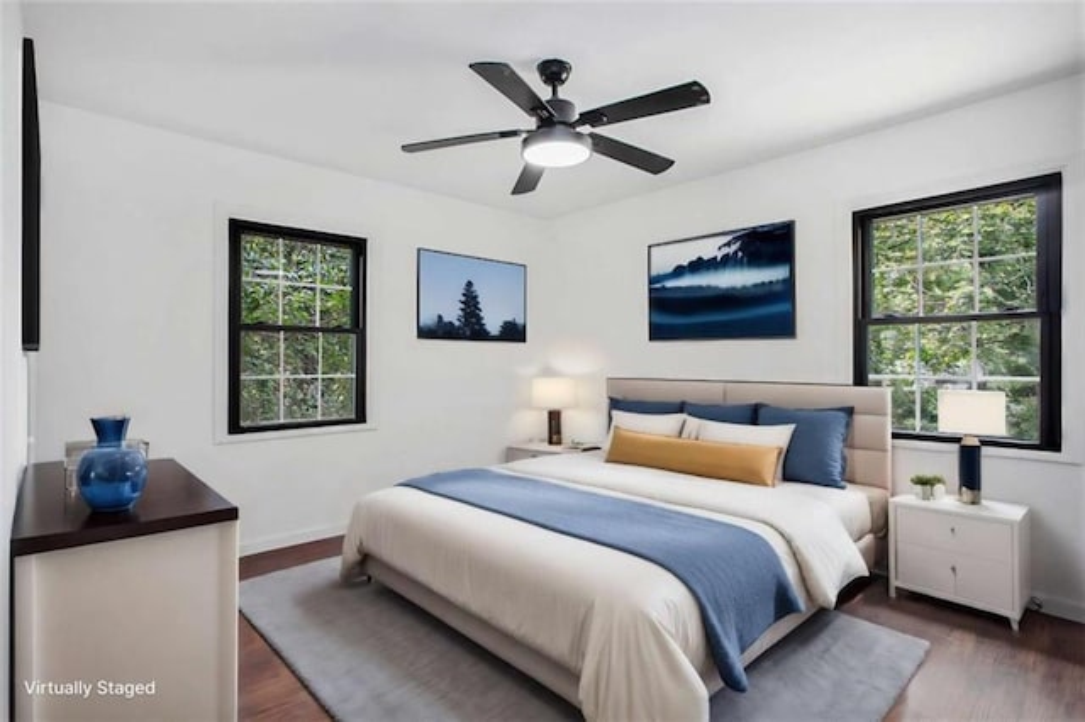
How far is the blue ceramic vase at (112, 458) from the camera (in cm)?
151.6
